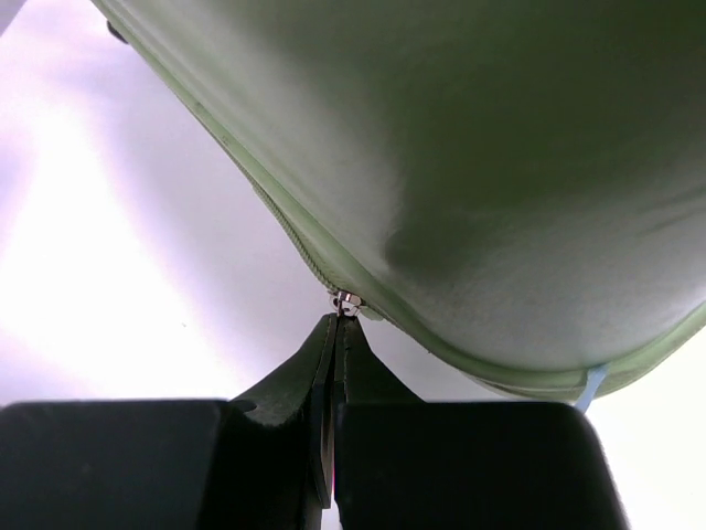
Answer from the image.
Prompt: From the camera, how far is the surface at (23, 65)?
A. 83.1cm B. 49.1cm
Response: B

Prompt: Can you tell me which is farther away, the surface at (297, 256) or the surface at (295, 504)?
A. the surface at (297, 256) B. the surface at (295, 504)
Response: A

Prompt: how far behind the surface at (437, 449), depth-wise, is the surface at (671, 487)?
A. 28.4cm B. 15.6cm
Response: B

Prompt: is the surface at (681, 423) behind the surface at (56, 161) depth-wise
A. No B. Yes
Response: A

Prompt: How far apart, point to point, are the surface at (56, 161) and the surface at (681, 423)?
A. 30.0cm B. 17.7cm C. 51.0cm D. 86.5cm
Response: C

